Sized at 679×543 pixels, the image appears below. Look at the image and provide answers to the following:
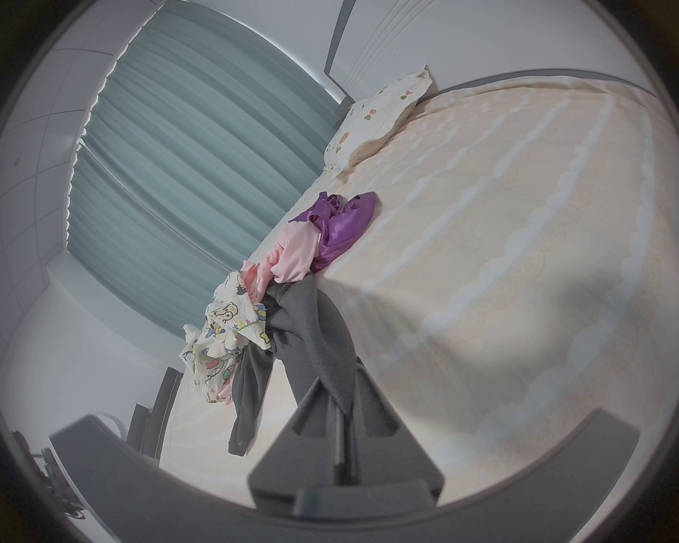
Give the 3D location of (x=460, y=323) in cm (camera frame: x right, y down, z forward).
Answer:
(8.0, 3.4, 10.5)

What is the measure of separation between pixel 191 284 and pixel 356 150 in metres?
2.106

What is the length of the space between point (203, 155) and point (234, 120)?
370mm

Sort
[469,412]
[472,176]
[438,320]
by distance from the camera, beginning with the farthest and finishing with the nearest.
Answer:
[472,176] → [438,320] → [469,412]

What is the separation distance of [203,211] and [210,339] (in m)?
1.559

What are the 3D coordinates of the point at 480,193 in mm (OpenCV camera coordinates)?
(139, -77, 144)

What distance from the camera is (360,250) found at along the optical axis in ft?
0.798

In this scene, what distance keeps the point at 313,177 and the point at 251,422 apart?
5.064 feet

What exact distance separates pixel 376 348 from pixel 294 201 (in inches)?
59.71

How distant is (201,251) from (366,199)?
6.085 feet

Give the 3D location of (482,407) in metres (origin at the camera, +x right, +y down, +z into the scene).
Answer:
(0.077, 0.072, 0.068)

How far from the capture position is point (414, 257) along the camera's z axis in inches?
6.58

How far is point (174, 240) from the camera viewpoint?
1.379 metres

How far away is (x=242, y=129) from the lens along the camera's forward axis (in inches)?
41.57

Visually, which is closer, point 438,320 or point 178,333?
point 438,320

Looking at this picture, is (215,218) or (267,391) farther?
(215,218)

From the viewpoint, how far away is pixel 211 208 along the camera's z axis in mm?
1323

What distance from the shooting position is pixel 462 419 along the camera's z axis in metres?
0.071

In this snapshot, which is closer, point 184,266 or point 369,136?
point 369,136

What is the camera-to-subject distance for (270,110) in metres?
1.027

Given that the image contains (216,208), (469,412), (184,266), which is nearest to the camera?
(469,412)

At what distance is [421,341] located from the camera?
0.388ft

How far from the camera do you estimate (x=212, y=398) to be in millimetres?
236
